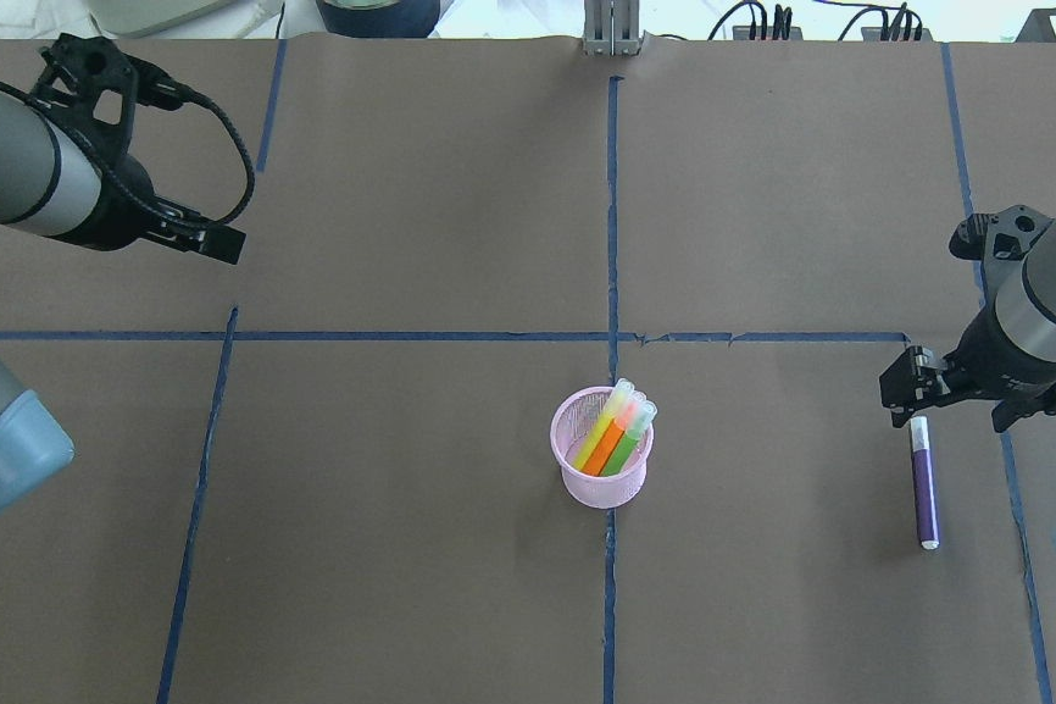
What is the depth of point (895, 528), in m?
0.827
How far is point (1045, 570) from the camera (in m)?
0.816
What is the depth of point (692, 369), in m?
0.889
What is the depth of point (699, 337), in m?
0.898
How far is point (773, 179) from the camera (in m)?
0.974
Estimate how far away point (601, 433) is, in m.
0.781
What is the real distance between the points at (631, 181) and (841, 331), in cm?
29.5
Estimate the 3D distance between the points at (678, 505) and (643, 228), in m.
0.321
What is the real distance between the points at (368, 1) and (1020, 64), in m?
0.821
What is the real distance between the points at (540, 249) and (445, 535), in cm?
33.0
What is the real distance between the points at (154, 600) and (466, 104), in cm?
63.6
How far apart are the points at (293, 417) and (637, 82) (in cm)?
55.8
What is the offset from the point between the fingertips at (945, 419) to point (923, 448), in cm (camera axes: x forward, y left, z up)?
9.1, -1.2, -2.7
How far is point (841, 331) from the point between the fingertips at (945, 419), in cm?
18.2
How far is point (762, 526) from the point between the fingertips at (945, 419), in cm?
19.6
